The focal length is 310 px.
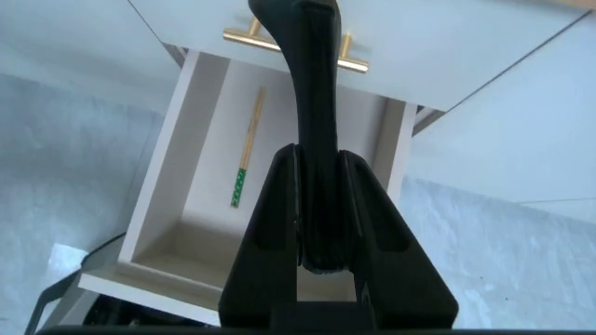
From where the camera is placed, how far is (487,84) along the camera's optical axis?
0.364 metres

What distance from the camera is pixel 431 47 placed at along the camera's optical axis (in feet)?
1.030

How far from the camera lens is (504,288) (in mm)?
924

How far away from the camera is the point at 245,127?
23.50 inches

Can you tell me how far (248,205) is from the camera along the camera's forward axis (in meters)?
0.571

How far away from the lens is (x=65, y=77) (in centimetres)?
73.0

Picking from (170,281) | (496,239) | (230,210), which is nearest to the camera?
(170,281)

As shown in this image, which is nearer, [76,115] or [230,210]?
[230,210]

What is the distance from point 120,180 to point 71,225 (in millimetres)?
216

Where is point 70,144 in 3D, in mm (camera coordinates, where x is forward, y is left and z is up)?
(992, 740, 69)

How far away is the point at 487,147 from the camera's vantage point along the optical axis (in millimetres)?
557

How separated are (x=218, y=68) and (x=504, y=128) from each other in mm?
493

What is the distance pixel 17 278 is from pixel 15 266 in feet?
0.128

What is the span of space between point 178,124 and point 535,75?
460 mm

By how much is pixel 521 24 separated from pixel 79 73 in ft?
2.593

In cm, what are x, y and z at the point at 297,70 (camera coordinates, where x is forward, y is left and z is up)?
(13.1, 0.0, 4.1)

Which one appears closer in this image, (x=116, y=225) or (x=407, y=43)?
(x=407, y=43)

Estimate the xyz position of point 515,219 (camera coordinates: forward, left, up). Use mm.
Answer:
(946, -686, -167)

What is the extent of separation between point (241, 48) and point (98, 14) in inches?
7.49

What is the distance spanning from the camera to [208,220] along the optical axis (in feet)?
1.865

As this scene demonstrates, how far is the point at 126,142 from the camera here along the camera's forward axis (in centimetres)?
99.0

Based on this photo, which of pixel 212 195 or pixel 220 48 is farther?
pixel 212 195

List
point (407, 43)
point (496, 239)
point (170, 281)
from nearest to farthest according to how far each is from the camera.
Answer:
point (407, 43) < point (170, 281) < point (496, 239)
